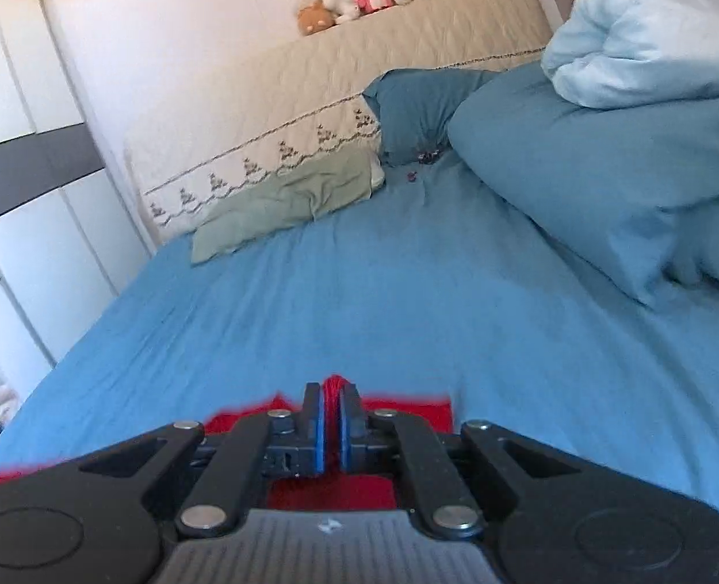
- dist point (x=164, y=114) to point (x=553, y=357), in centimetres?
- The real-world distance between point (x=164, y=114) and point (x=553, y=357) is approximately 172.5 centimetres.
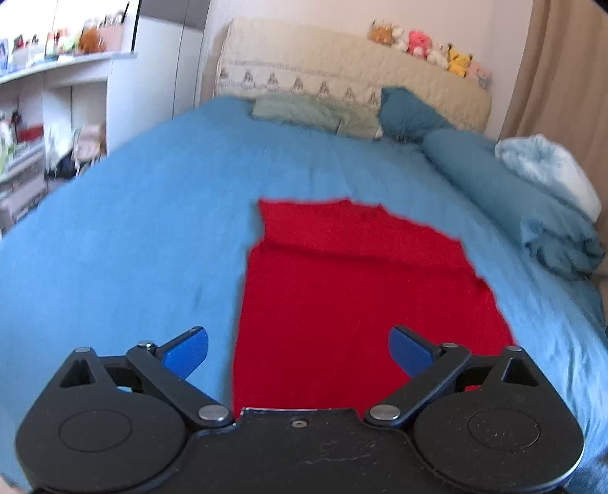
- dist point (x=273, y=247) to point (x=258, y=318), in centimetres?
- The real-world distance between point (x=273, y=247) and point (x=258, y=318) is approximately 15.3 centimetres.
